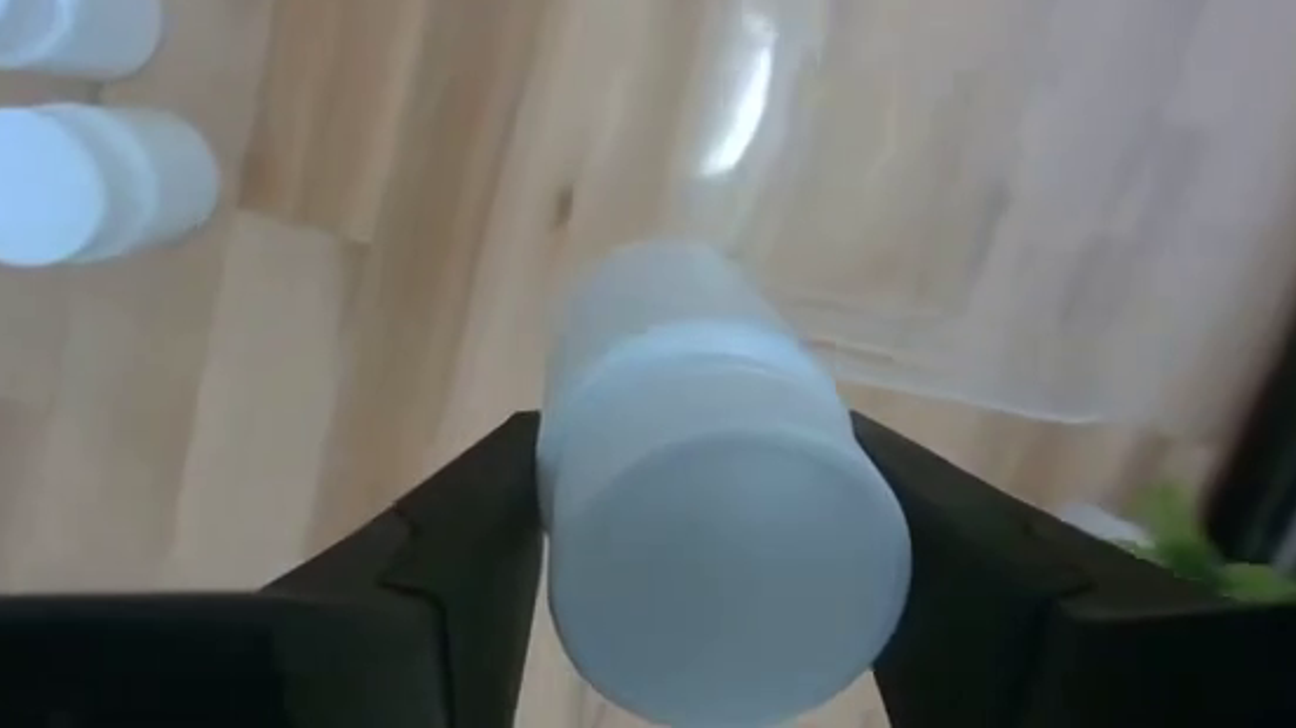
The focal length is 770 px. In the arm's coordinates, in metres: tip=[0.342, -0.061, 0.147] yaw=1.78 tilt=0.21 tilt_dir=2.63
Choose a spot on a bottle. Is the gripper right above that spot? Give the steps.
Bottle: at (717, 506)
Spot straight below the gripper: (686, 439)
Error right in the picture ~ -0.006 m (measured in the arm's xy plane; from this camera angle, the point appears right of the landing spot)
Error up in the picture ~ 0.007 m (measured in the arm's xy plane; from this camera angle, the point appears below the landing spot)
Picture right, in the arm's axes = (cos(yaw), sin(yaw)) = (cos(1.78), sin(1.78)) = (-0.208, 0.978)
Picture up, in the arm's axes = (-sin(yaw), cos(yaw)) = (-0.978, -0.208)
Move = error right * picture right + error up * picture up = -0.006 * (-0.208, 0.978) + 0.007 * (-0.978, -0.208) = (-0.006, -0.007) m
New position = tip + move = (0.342, -0.061) + (-0.006, -0.007) = (0.336, -0.068) m
Distance to move = sqrt((-0.006)**2 + (-0.007)**2) = 0.009 m
Lined up (within 0.02 m)? 0.009 < 0.02, so yes
